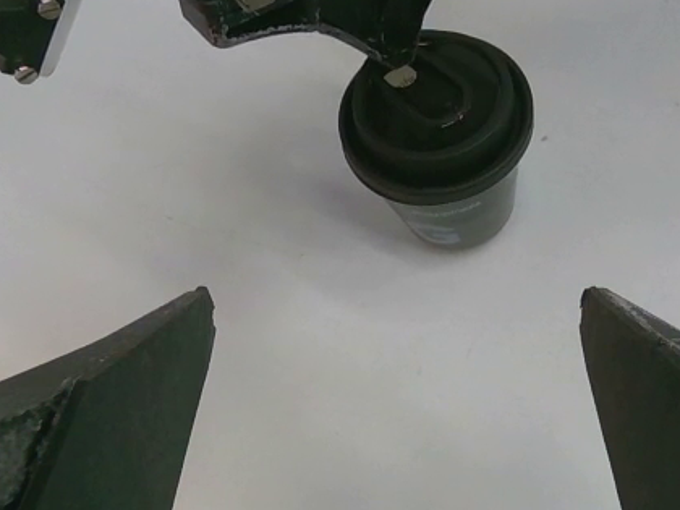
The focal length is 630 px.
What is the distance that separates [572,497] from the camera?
0.974ft

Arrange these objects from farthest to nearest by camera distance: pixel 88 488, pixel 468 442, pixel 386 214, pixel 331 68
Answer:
pixel 331 68 → pixel 386 214 → pixel 468 442 → pixel 88 488

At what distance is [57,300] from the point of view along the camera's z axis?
437 mm

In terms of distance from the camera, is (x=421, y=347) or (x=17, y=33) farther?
(x=421, y=347)

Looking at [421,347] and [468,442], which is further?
[421,347]

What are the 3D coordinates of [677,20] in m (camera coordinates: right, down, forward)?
(0.211, -0.147, 0.371)

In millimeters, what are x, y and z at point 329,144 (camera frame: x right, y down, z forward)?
(-6, -73, 417)

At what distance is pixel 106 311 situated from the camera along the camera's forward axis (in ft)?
1.383

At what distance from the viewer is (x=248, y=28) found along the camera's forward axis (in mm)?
194

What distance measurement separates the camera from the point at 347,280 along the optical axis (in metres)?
0.377

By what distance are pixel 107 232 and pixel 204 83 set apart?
5.01 inches

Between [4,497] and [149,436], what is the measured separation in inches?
1.62

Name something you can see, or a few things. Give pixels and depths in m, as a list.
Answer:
- cup (437, 140): 0.266 m

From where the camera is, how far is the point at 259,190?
1.379ft

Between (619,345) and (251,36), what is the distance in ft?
0.461

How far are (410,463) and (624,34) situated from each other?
290 millimetres

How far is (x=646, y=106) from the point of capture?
35.7 cm

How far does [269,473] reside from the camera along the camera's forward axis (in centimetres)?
34.9
